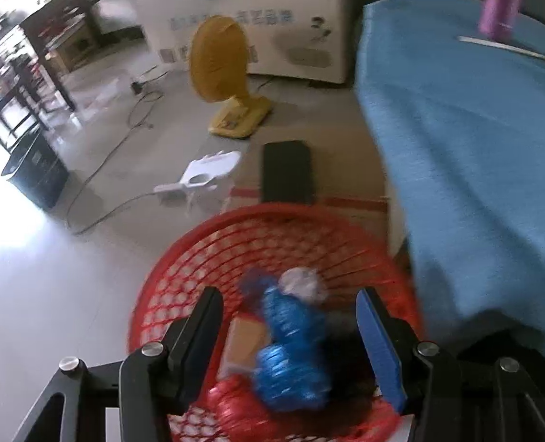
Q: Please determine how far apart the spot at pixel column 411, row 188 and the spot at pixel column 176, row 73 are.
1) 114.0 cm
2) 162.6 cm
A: 2)
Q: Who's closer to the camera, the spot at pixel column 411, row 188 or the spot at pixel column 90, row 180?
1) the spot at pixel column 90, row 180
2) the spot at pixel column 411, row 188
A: 2)
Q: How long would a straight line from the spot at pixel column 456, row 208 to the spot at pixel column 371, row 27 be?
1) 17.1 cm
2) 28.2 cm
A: 2)
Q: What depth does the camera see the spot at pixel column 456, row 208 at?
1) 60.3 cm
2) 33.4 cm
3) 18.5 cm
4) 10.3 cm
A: 3)
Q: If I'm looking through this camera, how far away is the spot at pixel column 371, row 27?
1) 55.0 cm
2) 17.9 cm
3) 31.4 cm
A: 3)
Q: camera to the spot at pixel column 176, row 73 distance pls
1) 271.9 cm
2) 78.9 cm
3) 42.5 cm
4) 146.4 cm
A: 4)
